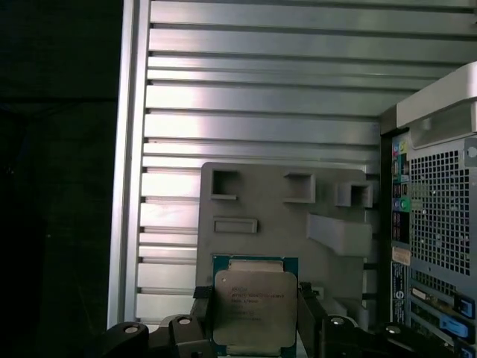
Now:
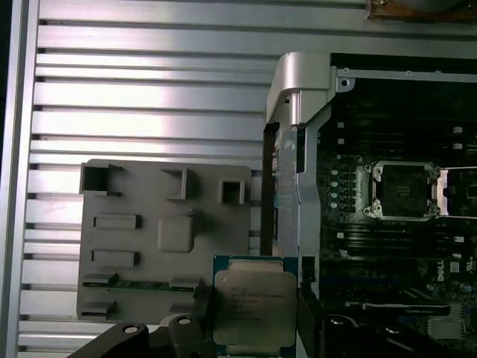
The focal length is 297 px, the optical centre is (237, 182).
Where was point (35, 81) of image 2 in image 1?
[147, 84]
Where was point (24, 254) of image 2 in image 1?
[138, 258]
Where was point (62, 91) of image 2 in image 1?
[174, 94]
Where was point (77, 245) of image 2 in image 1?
[194, 249]
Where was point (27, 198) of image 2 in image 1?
[140, 201]
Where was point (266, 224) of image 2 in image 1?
[384, 228]
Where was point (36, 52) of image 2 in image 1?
[148, 56]
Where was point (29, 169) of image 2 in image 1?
[142, 173]
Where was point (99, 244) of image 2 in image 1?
[216, 248]
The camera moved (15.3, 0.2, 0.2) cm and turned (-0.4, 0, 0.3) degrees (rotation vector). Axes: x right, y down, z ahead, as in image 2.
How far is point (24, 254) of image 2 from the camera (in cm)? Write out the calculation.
In image 1: (138, 258)
Lens distortion: small
Without the rotation = (138, 258) rotated by (0.4, 0, -0.3) degrees = (139, 256)
Disparity in x = 139 − 24 = 115 px
Pixels from centre = 139 − 237 = -98 px
Depth = (focal length × move right − pixels from centre × move ahead) ÷ disparity = (297 × 15.3 − (-98) × 0.2) ÷ 115 = (4544.1 − (-19.6)) ÷ 115 = 4563.7 ÷ 115 = 39.7 cm
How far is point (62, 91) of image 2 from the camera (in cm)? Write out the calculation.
In image 1: (174, 94)
Lens distortion: small
Without the rotation = (174, 94) rotated by (0.4, 0, -0.3) degrees = (173, 92)
Disparity in x = 173 − 62 = 111 px
Pixels from centre = 173 − 237 = -64 px
Depth = (focal length × move right − pixels from centre × move ahead) ÷ disparity = (297 × 15.3 − (-64) × 0.2) ÷ 111 = (4544.1 − (-12.8)) ÷ 111 = 4556.9 ÷ 111 = 41.1 cm
